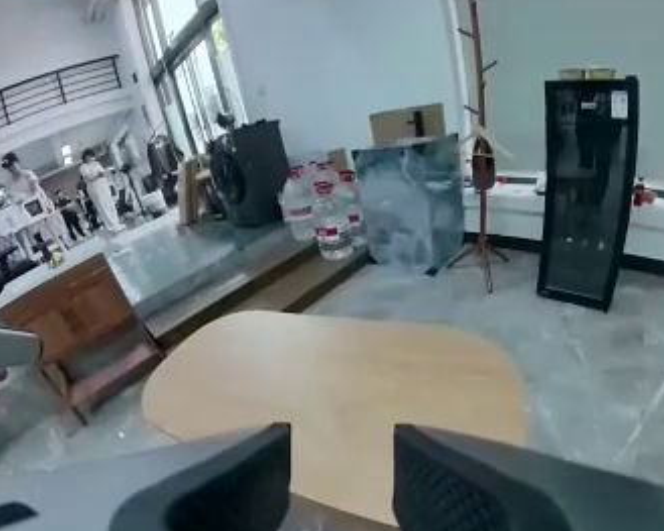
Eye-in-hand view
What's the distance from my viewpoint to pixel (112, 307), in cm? 135
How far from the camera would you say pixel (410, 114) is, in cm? 196
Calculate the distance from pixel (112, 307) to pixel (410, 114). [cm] 217
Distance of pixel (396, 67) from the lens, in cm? 193
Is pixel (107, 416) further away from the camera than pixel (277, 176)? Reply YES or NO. NO.
